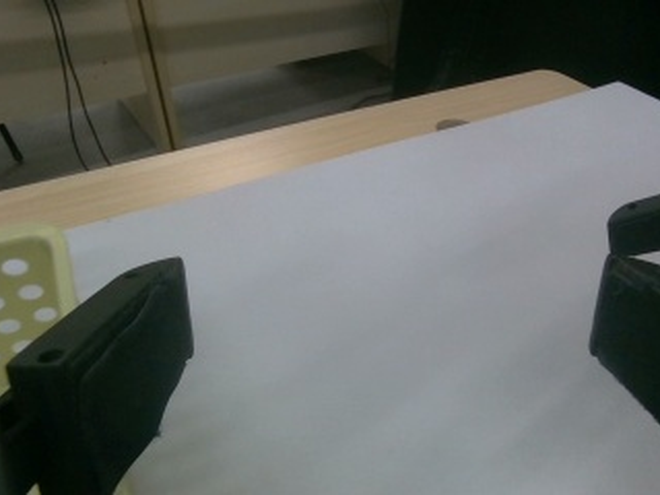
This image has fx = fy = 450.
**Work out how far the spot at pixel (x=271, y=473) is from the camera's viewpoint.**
20.4 centimetres

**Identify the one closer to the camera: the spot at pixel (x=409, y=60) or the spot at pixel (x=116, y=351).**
The spot at pixel (x=116, y=351)

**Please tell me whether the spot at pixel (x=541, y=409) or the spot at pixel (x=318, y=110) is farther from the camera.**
The spot at pixel (x=318, y=110)

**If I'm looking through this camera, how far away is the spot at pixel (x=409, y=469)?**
20.7 centimetres

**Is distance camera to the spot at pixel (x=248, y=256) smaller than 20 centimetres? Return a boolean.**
False

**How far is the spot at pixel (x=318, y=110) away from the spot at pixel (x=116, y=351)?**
184.0 centimetres

